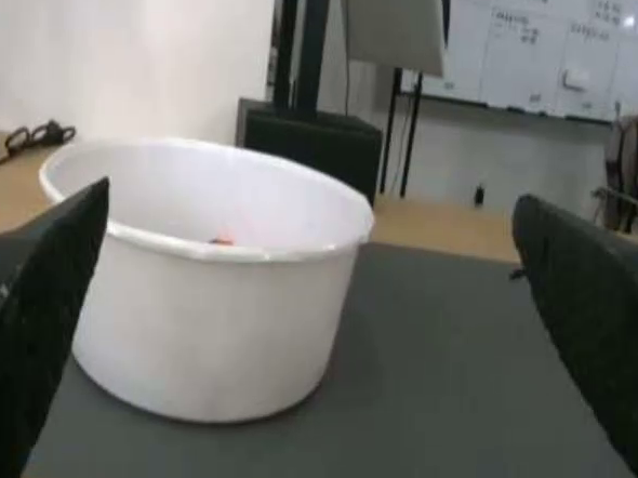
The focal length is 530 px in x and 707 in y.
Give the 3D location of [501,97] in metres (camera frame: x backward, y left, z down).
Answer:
(-2.993, -1.004, -0.592)

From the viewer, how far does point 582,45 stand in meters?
3.01

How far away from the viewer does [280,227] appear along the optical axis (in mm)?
449

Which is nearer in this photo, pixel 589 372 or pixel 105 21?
pixel 589 372

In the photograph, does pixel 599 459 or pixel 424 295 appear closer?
pixel 599 459

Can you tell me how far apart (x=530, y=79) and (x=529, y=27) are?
0.21 m

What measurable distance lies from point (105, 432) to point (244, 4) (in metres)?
0.64

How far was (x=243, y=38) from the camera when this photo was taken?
0.82m

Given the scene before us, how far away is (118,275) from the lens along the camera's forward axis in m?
0.27

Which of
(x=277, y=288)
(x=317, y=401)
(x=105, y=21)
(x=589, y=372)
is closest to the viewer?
(x=589, y=372)

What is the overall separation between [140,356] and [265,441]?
3.25 inches

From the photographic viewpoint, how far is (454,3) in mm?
2838

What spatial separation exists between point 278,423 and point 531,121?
3.29 metres

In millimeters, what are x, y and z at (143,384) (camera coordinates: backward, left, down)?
(-293, 100, 62)

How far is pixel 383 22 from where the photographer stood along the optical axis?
197.1cm

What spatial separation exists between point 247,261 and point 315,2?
0.76 m

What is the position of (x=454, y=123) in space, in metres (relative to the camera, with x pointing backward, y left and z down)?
(-3.210, -0.804, -0.522)

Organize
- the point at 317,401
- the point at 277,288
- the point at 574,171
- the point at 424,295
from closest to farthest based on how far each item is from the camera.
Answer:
the point at 277,288
the point at 317,401
the point at 424,295
the point at 574,171

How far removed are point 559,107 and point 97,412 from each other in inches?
125.89

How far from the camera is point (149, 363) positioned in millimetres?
287

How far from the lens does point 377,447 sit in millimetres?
330

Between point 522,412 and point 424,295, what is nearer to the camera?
point 522,412

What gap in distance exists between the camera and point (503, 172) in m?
3.33
